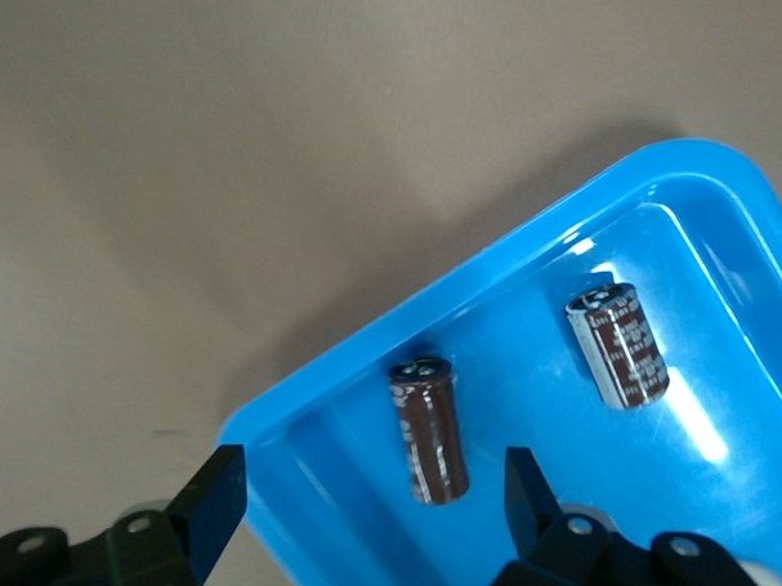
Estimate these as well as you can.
How far would the fingers have to move in a straight line to touch the dark brown cylindrical capacitor?

That's about 2.2 in.

